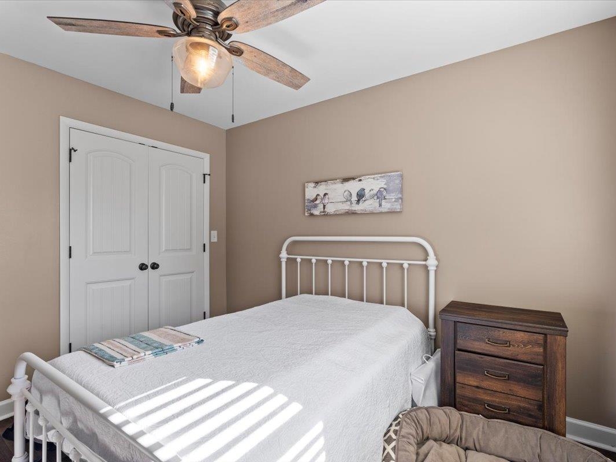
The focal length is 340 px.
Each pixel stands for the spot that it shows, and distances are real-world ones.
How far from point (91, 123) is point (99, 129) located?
0.20 ft

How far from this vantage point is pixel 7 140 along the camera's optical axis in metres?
2.23

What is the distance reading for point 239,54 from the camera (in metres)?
1.56

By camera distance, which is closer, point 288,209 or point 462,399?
point 462,399

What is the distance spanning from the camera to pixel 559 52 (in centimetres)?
192

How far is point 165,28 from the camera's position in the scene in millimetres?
1361

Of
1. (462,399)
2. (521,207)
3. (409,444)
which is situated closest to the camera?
(409,444)

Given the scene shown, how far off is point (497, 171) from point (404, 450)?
167 cm

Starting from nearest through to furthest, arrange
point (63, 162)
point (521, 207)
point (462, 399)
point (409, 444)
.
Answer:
point (409, 444), point (462, 399), point (521, 207), point (63, 162)

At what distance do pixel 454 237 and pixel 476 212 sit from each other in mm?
214

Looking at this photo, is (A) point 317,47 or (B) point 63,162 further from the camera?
(B) point 63,162

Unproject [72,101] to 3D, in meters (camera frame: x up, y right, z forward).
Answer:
(0.96, -1.75, 2.54)

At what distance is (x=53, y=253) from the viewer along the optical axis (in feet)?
7.98

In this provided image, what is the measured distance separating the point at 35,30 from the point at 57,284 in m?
1.63

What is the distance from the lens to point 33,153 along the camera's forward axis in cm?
234

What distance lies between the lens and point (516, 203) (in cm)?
203

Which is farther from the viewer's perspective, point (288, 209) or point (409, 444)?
point (288, 209)

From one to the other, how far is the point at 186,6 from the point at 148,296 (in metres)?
2.44

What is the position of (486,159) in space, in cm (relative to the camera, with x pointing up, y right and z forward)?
(46, 115, 213)

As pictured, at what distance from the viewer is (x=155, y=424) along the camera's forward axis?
3.20 ft

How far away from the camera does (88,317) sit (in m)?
2.61

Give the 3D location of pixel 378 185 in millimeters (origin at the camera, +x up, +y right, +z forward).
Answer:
(351, 540, 2564)

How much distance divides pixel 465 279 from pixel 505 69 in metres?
1.35
